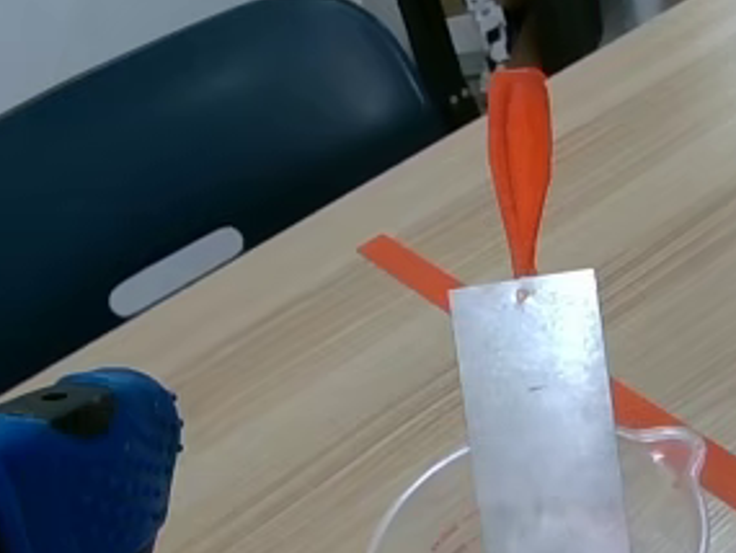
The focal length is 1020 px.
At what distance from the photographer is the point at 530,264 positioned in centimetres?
28.9

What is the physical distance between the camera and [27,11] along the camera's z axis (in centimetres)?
138.8

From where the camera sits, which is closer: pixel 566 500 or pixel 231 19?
pixel 566 500

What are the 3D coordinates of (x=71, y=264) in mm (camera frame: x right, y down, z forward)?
(-205, -6, 744)

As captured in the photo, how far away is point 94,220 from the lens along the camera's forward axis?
75.1 cm

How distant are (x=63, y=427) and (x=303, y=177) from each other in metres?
0.69

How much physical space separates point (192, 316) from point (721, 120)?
32.1cm

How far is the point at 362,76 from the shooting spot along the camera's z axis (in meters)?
0.78

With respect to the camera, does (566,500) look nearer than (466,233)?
Yes

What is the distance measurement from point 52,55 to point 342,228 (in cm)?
92.7

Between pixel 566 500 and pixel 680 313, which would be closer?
pixel 566 500

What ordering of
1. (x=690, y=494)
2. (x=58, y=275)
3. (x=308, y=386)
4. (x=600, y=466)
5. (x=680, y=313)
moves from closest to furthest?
(x=690, y=494) < (x=600, y=466) < (x=680, y=313) < (x=308, y=386) < (x=58, y=275)

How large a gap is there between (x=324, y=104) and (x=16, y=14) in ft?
2.43

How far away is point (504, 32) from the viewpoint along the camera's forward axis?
2191mm

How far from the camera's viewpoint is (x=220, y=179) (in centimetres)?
77.9

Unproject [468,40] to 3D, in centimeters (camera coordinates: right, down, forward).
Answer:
(21.6, -49.0, 221.3)

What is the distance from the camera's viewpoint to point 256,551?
416 millimetres

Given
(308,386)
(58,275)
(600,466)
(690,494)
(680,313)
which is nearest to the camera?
(690,494)

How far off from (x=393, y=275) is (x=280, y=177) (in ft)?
0.83

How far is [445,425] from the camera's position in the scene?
1.454 ft

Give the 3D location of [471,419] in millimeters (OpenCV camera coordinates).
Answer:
(30, 42, 294)

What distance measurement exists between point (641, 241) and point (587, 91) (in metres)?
0.19

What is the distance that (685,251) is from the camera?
48.9cm
